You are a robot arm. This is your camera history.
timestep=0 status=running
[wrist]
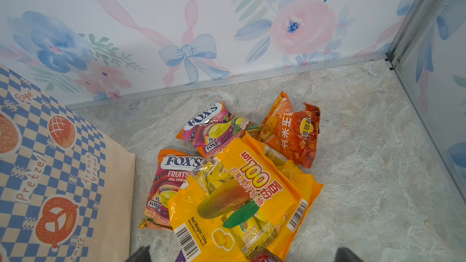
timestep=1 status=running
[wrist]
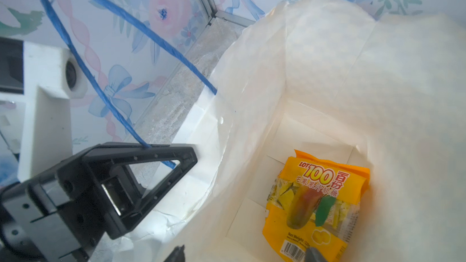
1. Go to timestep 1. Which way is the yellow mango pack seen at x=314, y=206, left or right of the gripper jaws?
From what I can see, right.
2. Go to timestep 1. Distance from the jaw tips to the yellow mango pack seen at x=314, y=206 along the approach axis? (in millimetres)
Close to 172 millimetres.
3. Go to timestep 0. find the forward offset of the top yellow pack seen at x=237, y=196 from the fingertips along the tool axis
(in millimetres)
The top yellow pack seen at x=237, y=196 is 154 millimetres ahead.
